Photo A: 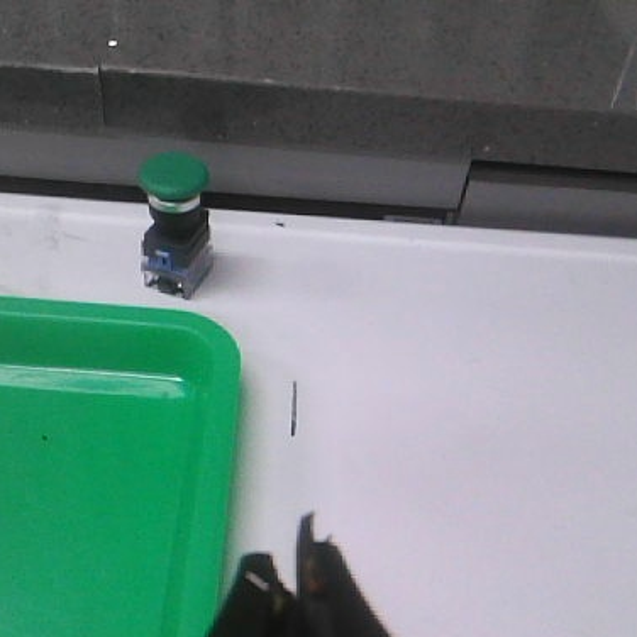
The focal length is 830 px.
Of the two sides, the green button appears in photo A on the left.
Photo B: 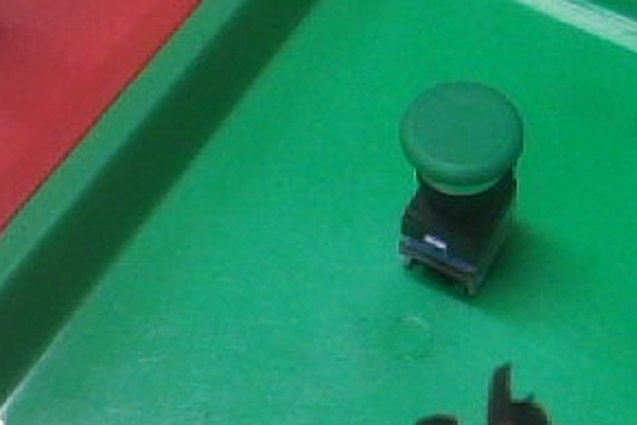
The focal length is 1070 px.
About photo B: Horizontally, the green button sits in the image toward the right.
